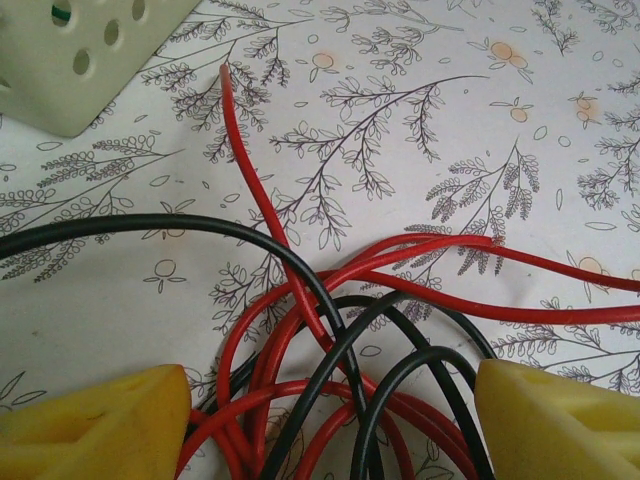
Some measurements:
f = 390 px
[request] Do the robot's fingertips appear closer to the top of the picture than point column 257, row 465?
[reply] Yes.
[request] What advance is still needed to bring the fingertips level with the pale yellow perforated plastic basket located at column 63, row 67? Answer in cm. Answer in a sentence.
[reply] Moving straight along its axis, the tool tip reaches the level of the pale yellow perforated plastic basket located at column 63, row 67 after 5 centimeters.
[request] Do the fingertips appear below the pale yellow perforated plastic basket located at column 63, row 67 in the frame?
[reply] Yes.
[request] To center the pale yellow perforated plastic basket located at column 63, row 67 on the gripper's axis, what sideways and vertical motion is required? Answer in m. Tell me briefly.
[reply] Go 0.07 meters to the left and 0.07 meters up.
